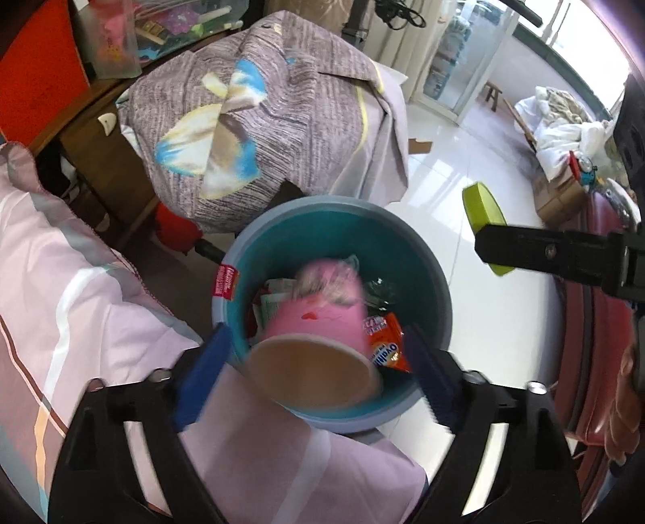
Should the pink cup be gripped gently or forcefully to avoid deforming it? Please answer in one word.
Gently
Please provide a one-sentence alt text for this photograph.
A gripper is positioned above a round container as a blurred pink cup appears over the items inside.
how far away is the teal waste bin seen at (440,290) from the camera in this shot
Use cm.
Maybe 23.5 cm.
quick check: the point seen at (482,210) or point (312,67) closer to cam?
Looks like the point seen at (482,210).
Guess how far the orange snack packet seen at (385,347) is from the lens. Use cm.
Somewhere near 22.7 cm.
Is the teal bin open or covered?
Open at the top
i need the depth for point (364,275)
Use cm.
32.3 cm or so.
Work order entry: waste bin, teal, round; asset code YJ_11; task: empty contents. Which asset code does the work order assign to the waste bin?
The work order assigns the asset code YJ_11 to the waste bin.
